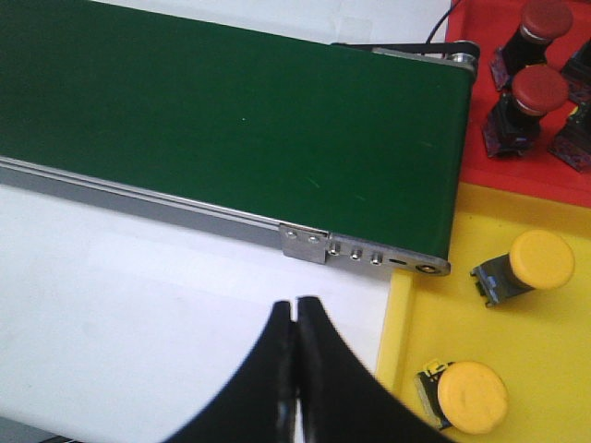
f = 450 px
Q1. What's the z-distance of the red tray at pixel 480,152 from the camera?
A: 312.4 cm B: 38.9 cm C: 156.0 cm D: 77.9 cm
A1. B: 38.9 cm

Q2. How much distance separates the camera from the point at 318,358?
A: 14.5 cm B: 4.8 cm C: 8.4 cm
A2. C: 8.4 cm

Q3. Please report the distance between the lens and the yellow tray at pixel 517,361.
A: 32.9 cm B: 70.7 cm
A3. A: 32.9 cm

